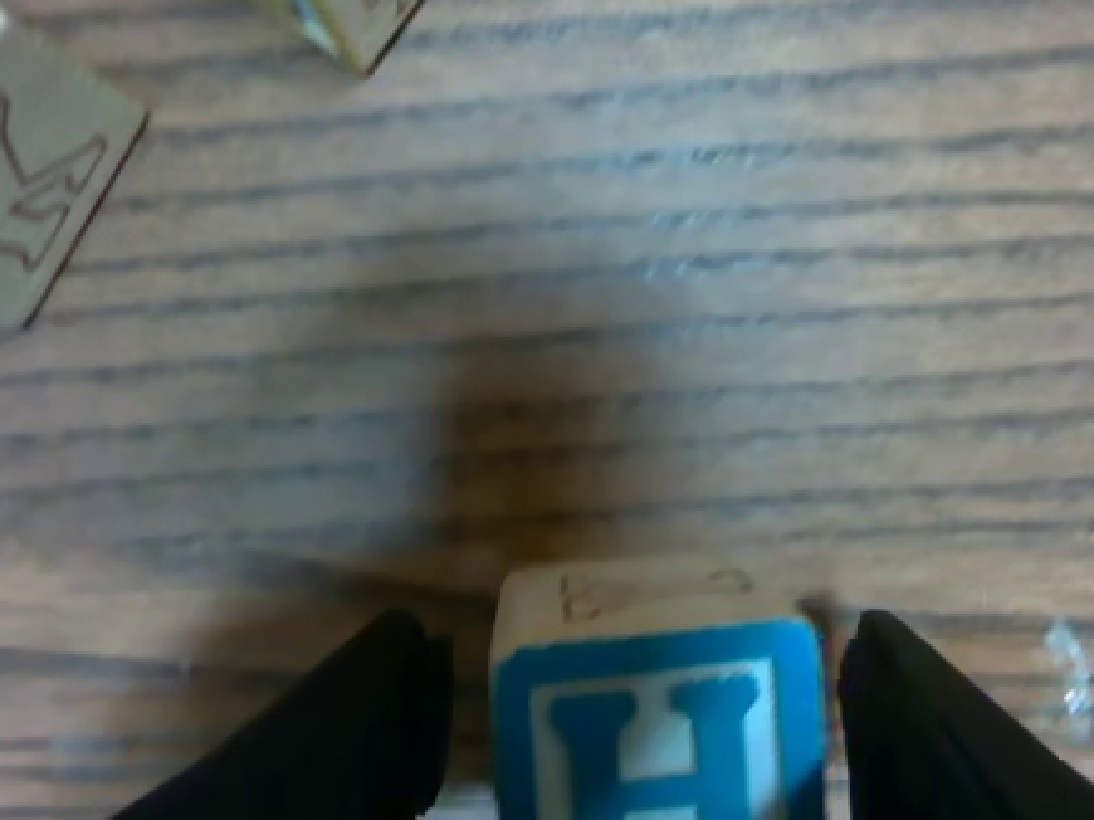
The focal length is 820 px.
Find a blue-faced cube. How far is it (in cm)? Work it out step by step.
Position in the image: (657, 657)
Edge pixels: (494, 689), (823, 689)
Size in the image = 823 - 494 = 329 px
True size ≈ 3.1 cm
Depth = focal length · true size / size in the image = 820 · 3.1 / 329 = 7.7 cm
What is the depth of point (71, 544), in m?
0.10
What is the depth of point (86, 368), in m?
0.10
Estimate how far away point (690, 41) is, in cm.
10.4
